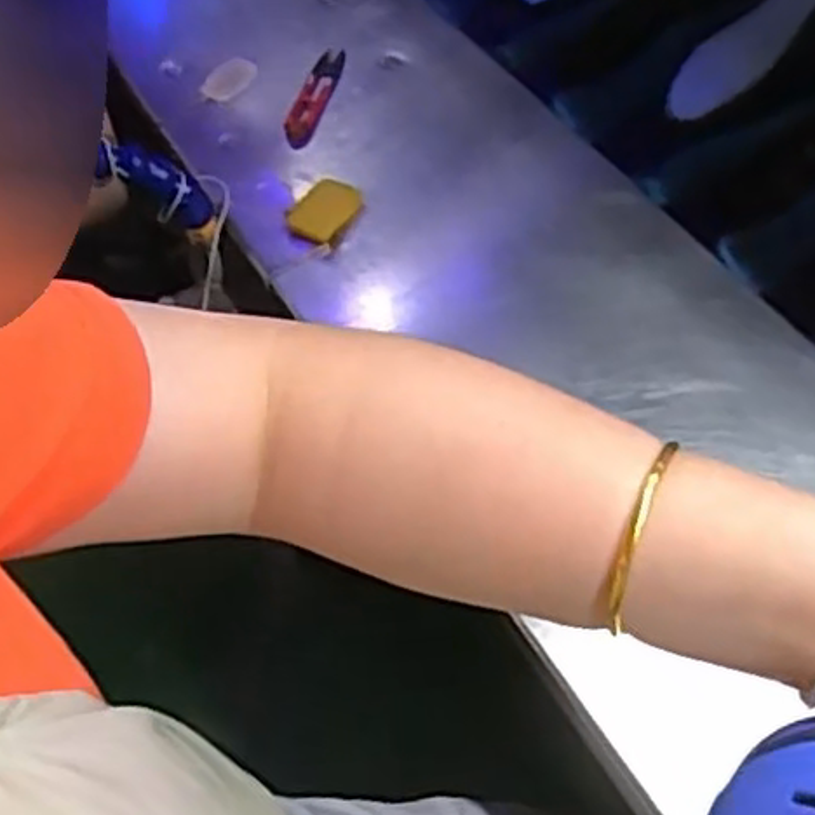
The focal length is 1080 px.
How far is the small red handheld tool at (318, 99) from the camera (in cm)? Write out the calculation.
Opposite edges: (339, 49), (291, 148)
Real size across the line of sight ≈ 8.3 cm
Apparent size = √((339 - 291)² + (148 - 49)²) = 110 px
Distance from the camera = focal length · real size / apparent size = 1080 · 8.3 / 110 = 81.5 cm
